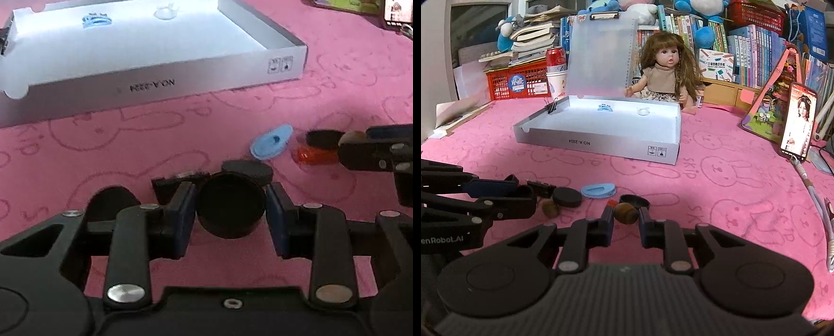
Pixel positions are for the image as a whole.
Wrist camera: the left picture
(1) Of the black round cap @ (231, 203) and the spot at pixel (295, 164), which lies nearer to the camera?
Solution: the black round cap @ (231, 203)
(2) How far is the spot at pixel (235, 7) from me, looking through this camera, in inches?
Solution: 17.3 in
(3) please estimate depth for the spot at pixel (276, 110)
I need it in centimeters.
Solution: 29.9 cm
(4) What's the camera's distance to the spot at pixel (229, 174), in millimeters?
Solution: 168 mm
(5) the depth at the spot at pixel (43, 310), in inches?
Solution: 2.3 in
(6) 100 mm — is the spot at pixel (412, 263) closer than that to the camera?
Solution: yes
